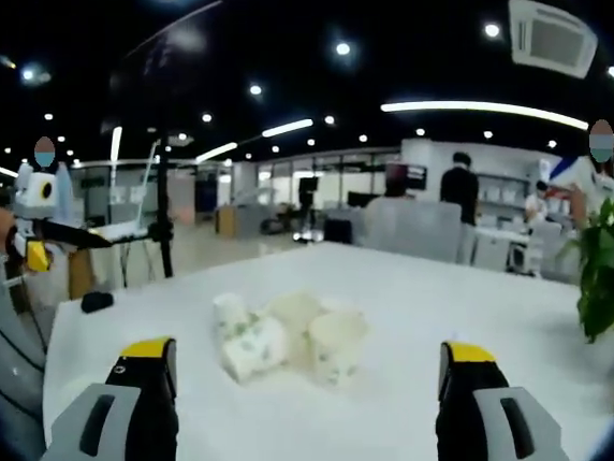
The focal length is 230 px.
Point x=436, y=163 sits 4.2 meters from the camera.
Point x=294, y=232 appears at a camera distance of 5.8 meters.
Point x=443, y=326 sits 0.4 meters from the camera.
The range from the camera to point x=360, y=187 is 5.7 meters.
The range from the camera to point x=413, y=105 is 2.8 meters.
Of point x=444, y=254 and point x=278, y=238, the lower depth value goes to point x=444, y=254.
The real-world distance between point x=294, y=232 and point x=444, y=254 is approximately 5.0 meters.
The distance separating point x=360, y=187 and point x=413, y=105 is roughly 3.0 meters.
